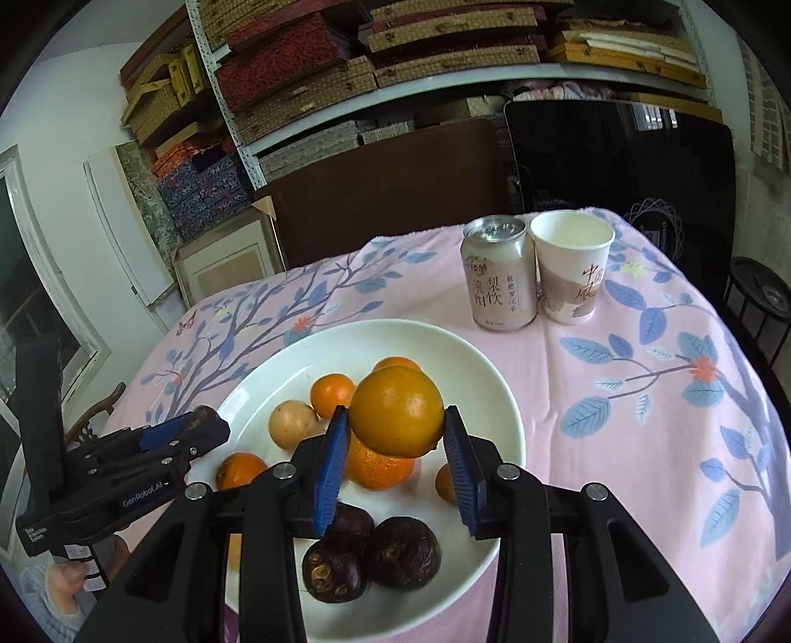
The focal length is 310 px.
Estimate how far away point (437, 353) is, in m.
0.23
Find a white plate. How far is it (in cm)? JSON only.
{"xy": [468, 380], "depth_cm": 20.7}
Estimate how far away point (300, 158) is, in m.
0.94
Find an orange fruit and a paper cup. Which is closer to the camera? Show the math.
Orange fruit: pixel (396, 411), depth: about 10.4 cm
Paper cup: pixel (567, 275), depth: about 20.8 cm
Compare the depths: 10.4 < 20.8
Closer: orange fruit
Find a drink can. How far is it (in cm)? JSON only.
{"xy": [498, 251], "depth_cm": 21.8}
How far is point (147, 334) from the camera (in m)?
1.06
